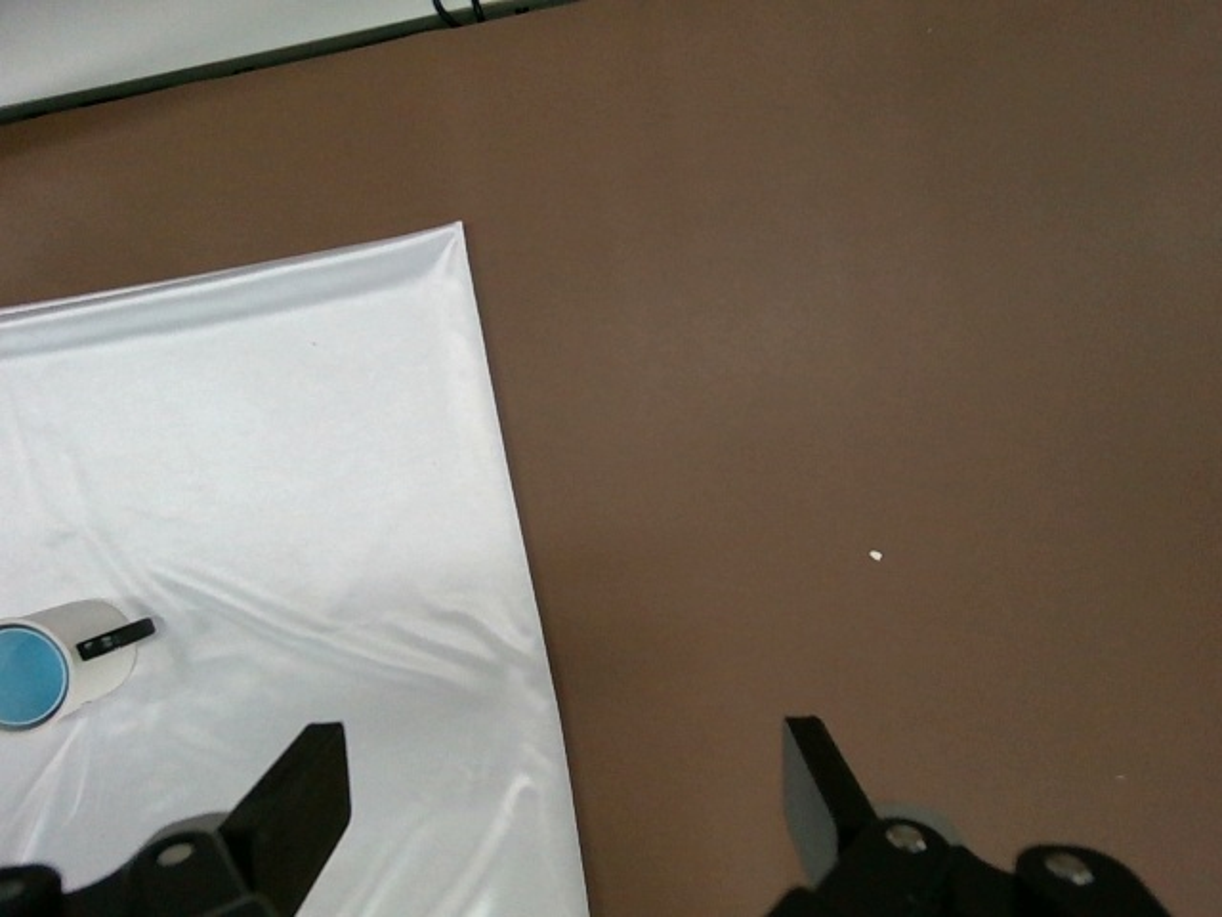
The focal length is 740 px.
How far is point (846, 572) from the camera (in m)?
0.647
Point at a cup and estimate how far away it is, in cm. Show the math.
Pixel: (29, 681)
Edges: (59, 605), (83, 704)
Span in the image = √((83 - 59)² + (704 - 605)²) = 102 px
Actual span ≈ 8.5 cm
Distance = focal length · actual span / span in the image = 740 · 8.5 / 102 = 61.7 cm
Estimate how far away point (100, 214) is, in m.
0.647
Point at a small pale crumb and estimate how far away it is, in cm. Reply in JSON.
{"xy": [877, 556], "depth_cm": 64.6}
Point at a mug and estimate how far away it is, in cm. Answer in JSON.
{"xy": [86, 642], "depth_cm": 58.9}
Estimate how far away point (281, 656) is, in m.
0.656
